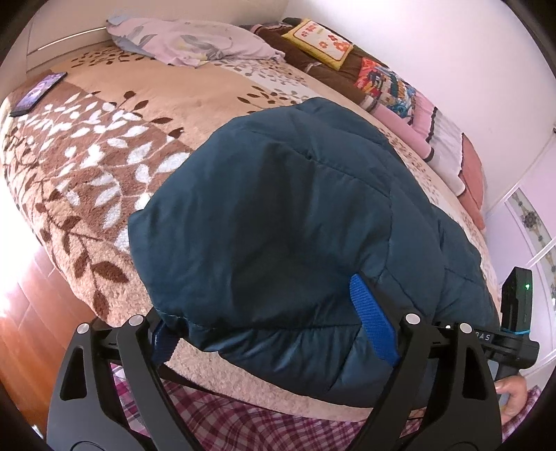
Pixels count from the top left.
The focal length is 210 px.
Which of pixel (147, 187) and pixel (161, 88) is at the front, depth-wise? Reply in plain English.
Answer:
The nearer one is pixel (147, 187).
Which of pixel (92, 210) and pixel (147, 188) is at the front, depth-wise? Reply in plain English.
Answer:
The nearer one is pixel (92, 210).
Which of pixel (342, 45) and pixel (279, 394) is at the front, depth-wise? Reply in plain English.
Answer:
The nearer one is pixel (279, 394).
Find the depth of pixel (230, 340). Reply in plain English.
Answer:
It's 9cm away.
